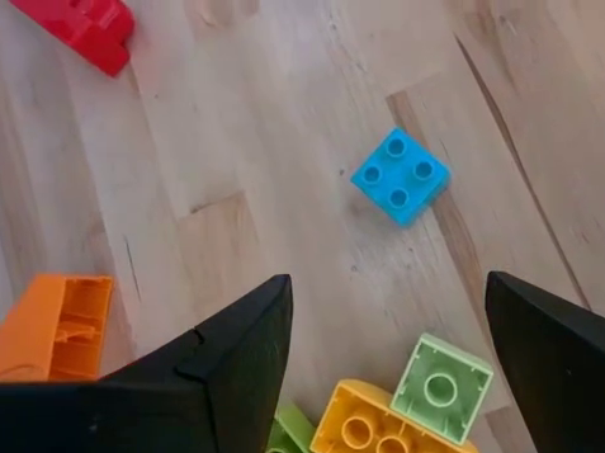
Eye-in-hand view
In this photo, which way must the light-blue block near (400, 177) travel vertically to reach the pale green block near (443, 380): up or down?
Down.
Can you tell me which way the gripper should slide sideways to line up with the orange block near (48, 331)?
Left.
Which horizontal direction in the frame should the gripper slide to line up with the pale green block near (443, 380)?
Right.
